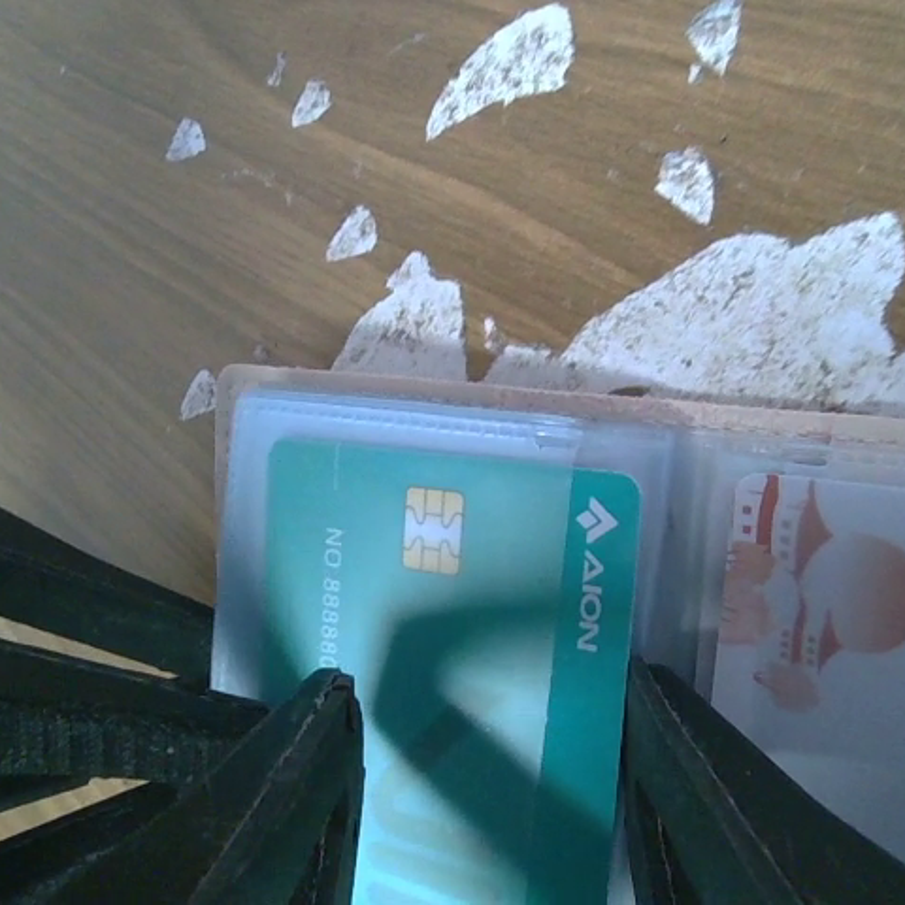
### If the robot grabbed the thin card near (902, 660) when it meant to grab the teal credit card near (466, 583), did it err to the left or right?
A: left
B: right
B: right

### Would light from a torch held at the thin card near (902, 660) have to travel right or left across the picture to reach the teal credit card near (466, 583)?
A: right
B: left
B: left

